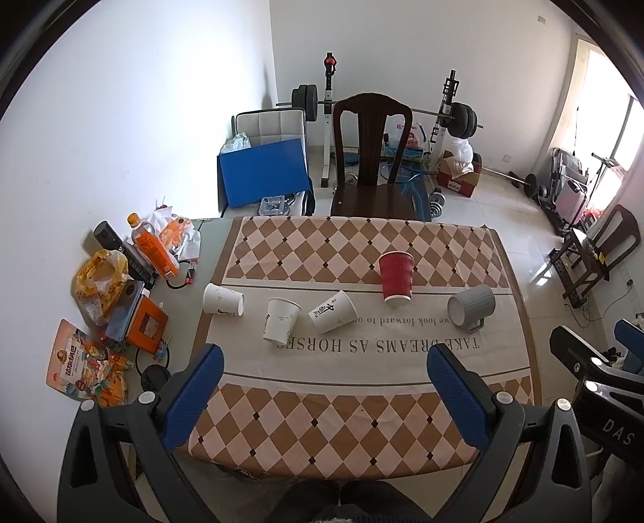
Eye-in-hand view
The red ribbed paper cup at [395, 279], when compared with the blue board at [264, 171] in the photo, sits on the right.
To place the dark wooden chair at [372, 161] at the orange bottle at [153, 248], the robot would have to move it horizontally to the left in the image.
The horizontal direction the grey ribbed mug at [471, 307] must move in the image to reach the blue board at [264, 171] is left.
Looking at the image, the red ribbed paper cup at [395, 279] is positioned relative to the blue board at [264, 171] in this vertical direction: down.
